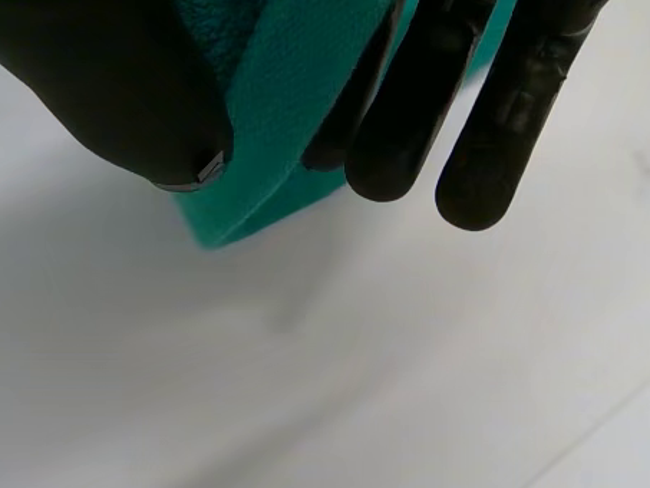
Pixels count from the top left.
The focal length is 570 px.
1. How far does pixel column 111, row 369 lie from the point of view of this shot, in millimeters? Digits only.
227
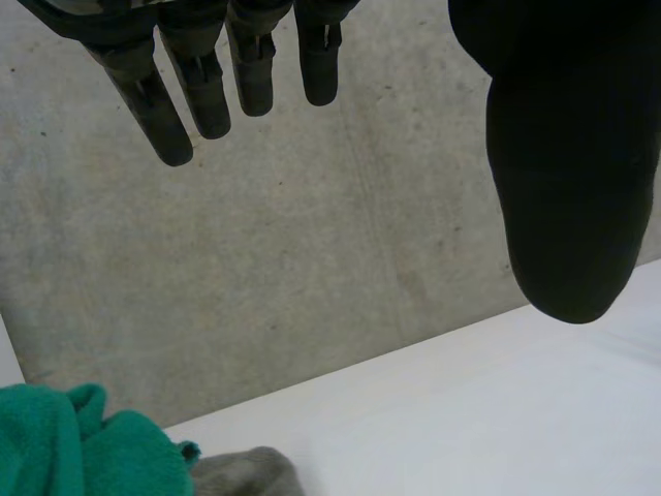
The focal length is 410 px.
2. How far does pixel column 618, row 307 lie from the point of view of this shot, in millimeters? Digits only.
602
